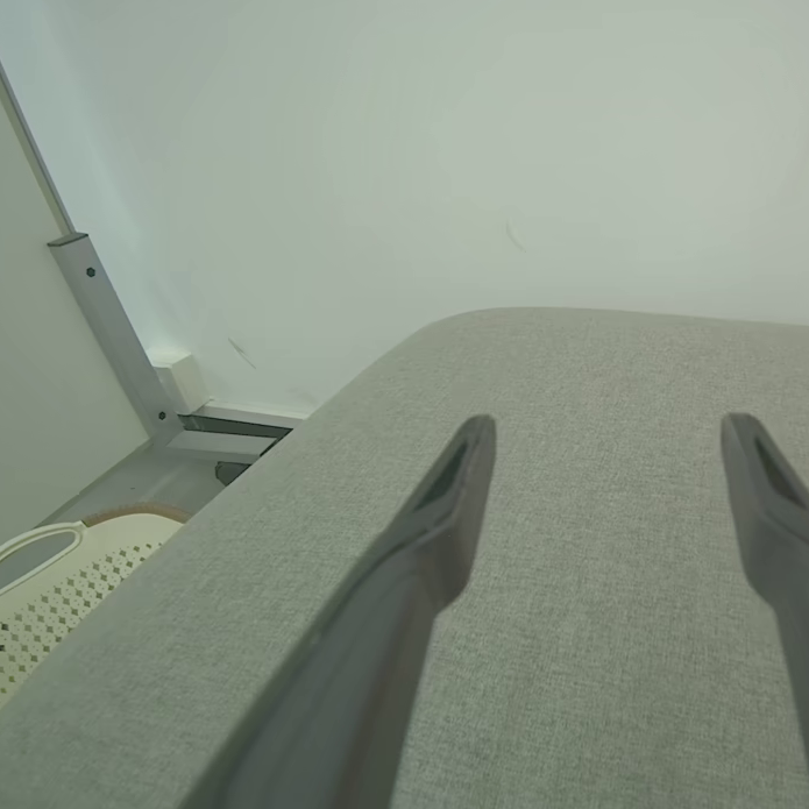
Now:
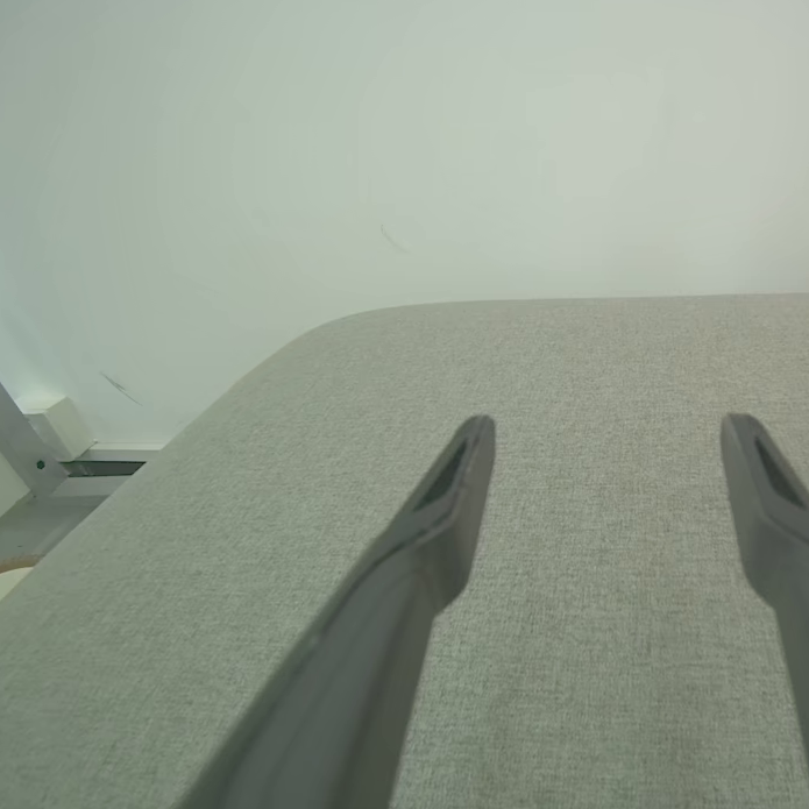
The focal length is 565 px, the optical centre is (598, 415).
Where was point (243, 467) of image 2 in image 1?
[389, 455]
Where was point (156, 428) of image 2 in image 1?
[267, 392]
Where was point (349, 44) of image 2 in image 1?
[505, 47]
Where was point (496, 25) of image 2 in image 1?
[652, 37]
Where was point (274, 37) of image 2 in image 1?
[433, 35]
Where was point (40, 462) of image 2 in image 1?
[161, 413]
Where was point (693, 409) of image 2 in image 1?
out of view
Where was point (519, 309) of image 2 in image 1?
[649, 323]
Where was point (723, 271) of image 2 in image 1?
out of view
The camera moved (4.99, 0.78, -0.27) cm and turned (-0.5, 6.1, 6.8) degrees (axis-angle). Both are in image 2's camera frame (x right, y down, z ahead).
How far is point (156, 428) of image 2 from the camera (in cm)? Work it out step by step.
In image 1: (267, 392)
Lens distortion: too large to triangulate
Depth by eye ≈ 84.1 cm
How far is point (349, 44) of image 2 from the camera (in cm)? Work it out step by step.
In image 1: (505, 47)
Lens distortion: too large to triangulate
Depth by eye ≈ 55.3 cm
